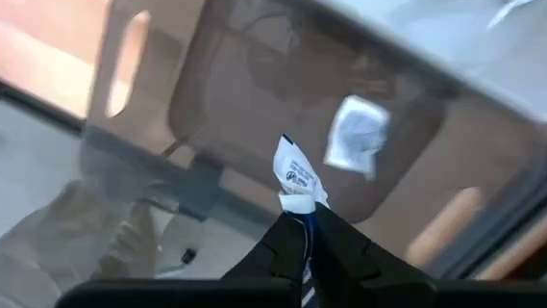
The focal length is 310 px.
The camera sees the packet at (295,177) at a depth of 9.8 cm.
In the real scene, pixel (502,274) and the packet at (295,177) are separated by 24.8 cm, point to point.
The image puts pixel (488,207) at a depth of 22.6 cm.
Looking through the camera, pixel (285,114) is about 21.9 cm away.
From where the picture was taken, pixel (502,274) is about 24.6 cm away.
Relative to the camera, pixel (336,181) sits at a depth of 23.4 cm.
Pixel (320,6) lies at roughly 18.9 cm from the camera.
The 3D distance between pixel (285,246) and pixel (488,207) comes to 22.1 cm.
